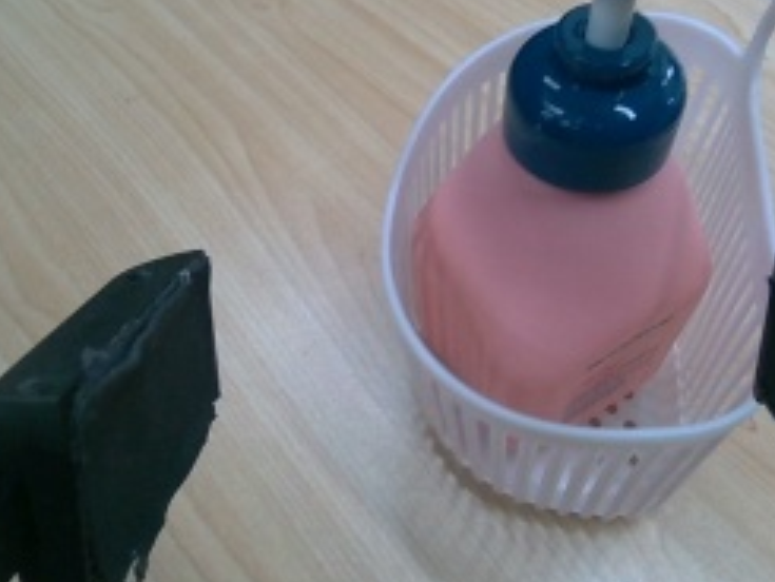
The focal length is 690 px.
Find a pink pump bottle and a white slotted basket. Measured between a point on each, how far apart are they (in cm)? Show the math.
Pink pump bottle: at (558, 241), depth ≈ 16.0 cm
White slotted basket: at (602, 472), depth ≈ 17.0 cm
Offset across the image ≈ 5.9 cm
Depth offset = 17.0 - 16.0 = 1.0 cm
Straight-line distance = √(offset across the image² + depth offset²) = √(5.9² + 1.0²) = 6.0 cm
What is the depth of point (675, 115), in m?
0.146
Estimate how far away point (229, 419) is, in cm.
23.9
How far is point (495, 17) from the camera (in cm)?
36.3
